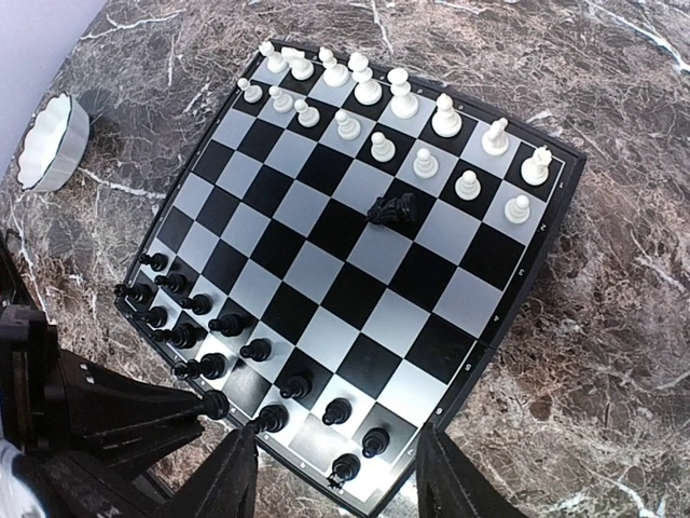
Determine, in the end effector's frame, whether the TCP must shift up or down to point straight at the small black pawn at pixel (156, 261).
down
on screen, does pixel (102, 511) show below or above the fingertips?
below
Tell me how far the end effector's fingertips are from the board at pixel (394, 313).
13.4 cm
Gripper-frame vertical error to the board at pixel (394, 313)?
3.8 cm down
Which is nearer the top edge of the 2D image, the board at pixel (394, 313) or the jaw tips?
the board at pixel (394, 313)
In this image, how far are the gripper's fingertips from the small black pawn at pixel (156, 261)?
23.8 cm
